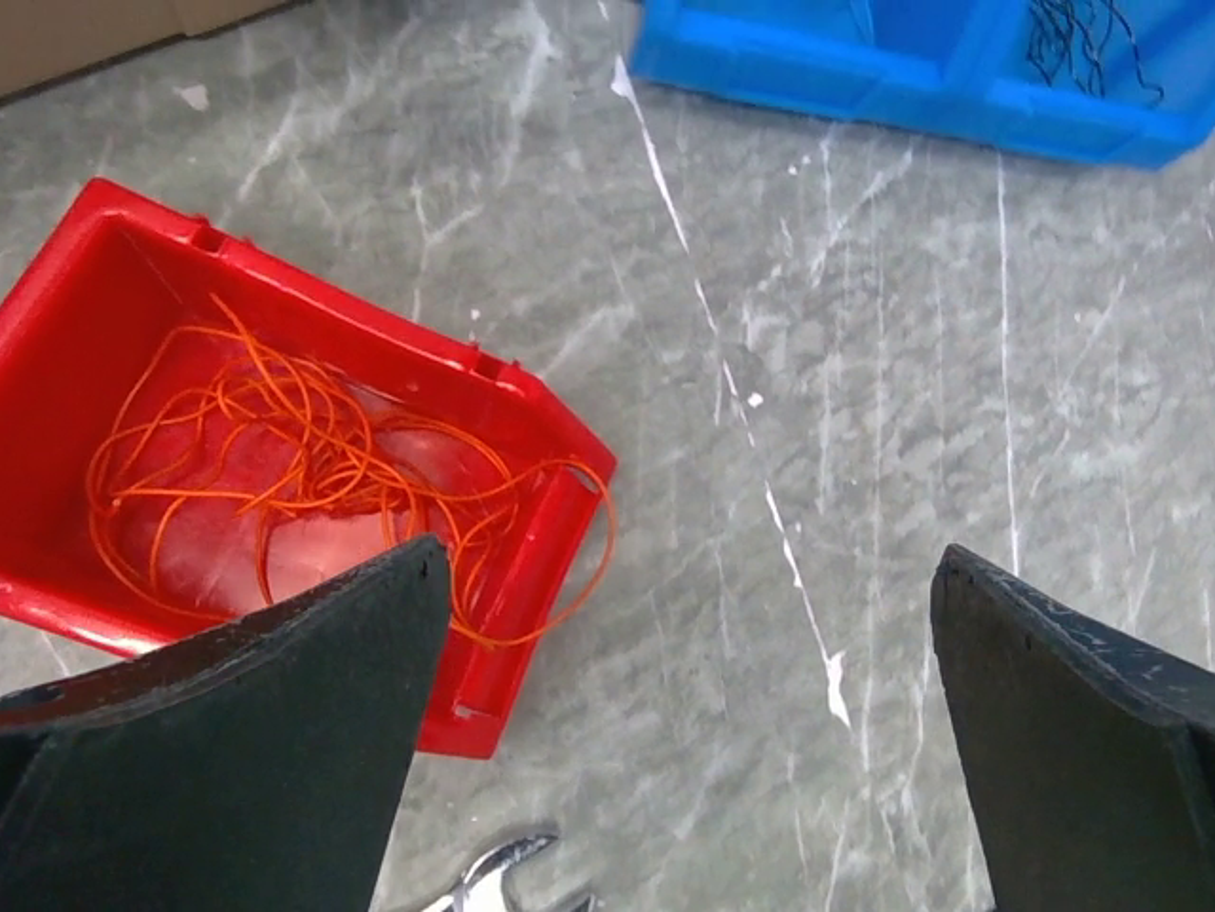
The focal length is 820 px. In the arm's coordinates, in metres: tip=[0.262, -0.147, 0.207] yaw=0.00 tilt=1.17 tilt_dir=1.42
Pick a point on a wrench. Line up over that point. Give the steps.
Wrench: pixel (492, 865)
Spot straight below the gripper: (559, 610)
Offset right in the picture ≈ -0.012 m
Offset up in the picture ≈ -0.092 m
Picture right, in the arm's axes = (cos(yaw), sin(yaw)) = (cos(0.00), sin(0.00)) = (1.000, 0.000)
Picture up, in the arm's axes = (-sin(yaw), cos(yaw)) = (0.000, 1.000)
Move = offset right × picture right + offset up × picture up = -0.012 × (1.000, 0.000) + (-0.092) × (0.000, 1.000) = (-0.012, -0.092) m
New position = tip + move = (0.262, -0.147) + (-0.012, -0.092) = (0.250, -0.239) m
Distance to move = √((-0.012)² + (-0.092)²) = 0.093 m
Already lined up (within 0.02 m)? 0.093 ≥ 0.02, so no
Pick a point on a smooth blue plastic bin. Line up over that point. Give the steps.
Smooth blue plastic bin: pixel (912, 65)
Spot straight below the gripper: (559, 610)
Offset right in the picture ≈ 0.141 m
Offset up in the picture ≈ 0.249 m
Picture right, in the arm's axes = (cos(yaw), sin(yaw)) = (cos(0.00), sin(0.00)) = (1.000, 0.000)
Picture up, in the arm's axes = (-sin(yaw), cos(yaw)) = (0.000, 1.000)
Move = offset right × picture right + offset up × picture up = 0.141 × (1.000, 0.000) + 0.249 × (0.000, 1.000) = (0.141, 0.249) m
New position = tip + move = (0.262, -0.147) + (0.141, 0.249) = (0.403, 0.102) m
Distance to move = √(0.141² + 0.249²) = 0.286 m
Already lined up (within 0.02 m)? 0.286 ≥ 0.02, so no
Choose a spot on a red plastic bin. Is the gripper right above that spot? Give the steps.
Red plastic bin: pixel (130, 270)
Spot straight below the gripper: (559, 610)
Offset right in the picture ≈ -0.141 m
Offset up in the picture ≈ 0.097 m
Picture right, in the arm's axes = (cos(yaw), sin(yaw)) = (cos(0.00), sin(0.00)) = (1.000, 0.000)
Picture up, in the arm's axes = (-sin(yaw), cos(yaw)) = (0.000, 1.000)
Move = offset right × picture right + offset up × picture up = -0.141 × (1.000, 0.000) + 0.097 × (0.000, 1.000) = (-0.141, 0.097) m
New position = tip + move = (0.262, -0.147) + (-0.141, 0.097) = (0.121, -0.050) m
Distance to move = √((-0.141)² + 0.097²) = 0.171 m
Lined up (within 0.02 m)? 0.171 ≥ 0.02, so no
